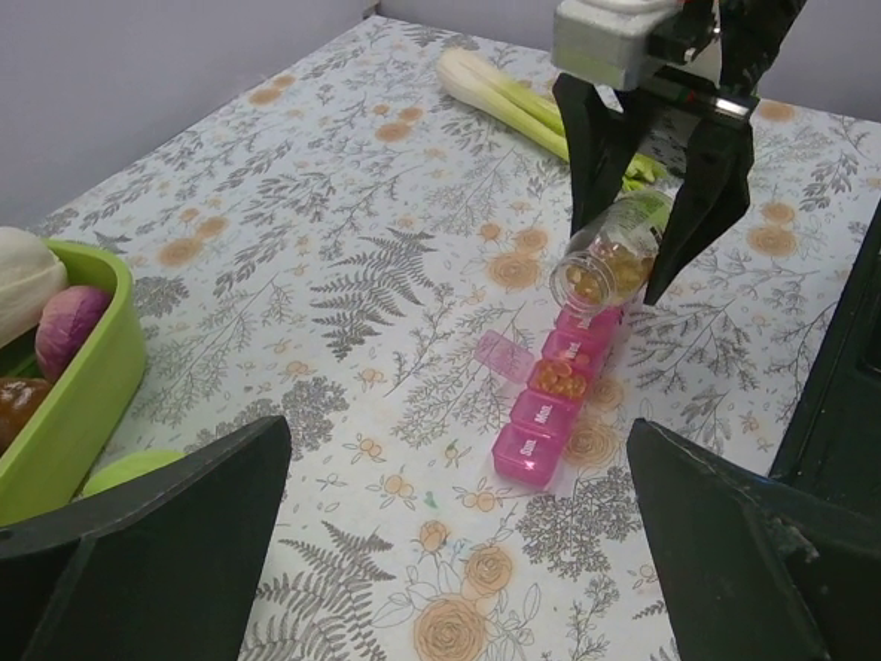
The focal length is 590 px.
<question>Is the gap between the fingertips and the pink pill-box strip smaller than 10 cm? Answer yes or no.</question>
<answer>No.</answer>
